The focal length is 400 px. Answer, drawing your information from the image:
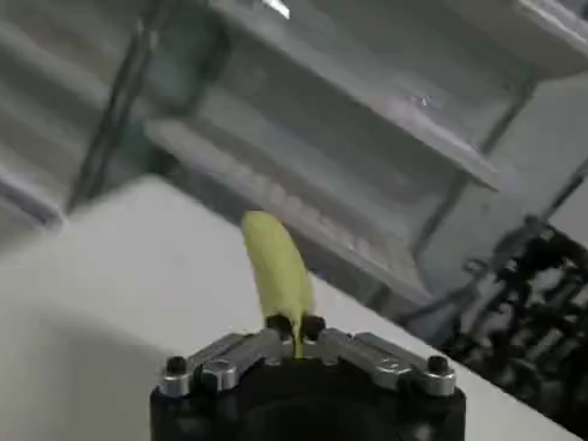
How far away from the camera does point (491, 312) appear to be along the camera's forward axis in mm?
1190

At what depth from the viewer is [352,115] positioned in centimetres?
133.7

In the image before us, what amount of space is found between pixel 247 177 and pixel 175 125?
0.874ft

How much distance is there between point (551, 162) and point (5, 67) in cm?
196.5

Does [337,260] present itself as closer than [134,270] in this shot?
No

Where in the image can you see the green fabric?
(276, 275)

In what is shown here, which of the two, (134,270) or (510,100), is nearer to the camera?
(134,270)

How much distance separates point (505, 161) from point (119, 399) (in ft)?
4.90

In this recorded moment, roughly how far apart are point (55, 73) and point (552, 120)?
153.5 centimetres

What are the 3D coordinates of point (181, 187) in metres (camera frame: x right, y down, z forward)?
(-0.403, -0.117, 1.391)

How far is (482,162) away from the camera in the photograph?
1.00m

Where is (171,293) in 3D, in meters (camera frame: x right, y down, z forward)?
(-0.127, 0.075, 0.402)

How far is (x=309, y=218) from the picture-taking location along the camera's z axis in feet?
3.58

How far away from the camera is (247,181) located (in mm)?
1057

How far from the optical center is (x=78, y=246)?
1.238ft

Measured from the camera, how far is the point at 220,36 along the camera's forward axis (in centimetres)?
124.3

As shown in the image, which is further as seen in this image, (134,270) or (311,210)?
(311,210)

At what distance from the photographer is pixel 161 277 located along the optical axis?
41.4 centimetres
